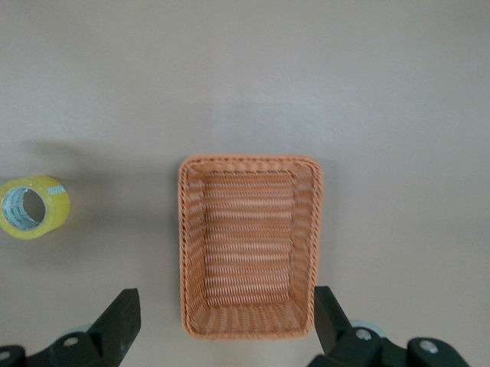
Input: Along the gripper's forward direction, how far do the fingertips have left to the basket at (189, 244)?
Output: The forward offset of the basket at (189, 244) from the gripper's fingertips along the gripper's pointing direction is 35.7 centimetres.
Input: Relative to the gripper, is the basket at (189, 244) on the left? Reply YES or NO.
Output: YES
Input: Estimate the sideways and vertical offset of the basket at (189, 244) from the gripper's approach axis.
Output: Aligning the claw with the basket at (189, 244) in the gripper frame takes 8.8 centimetres left and 8.8 centimetres down.
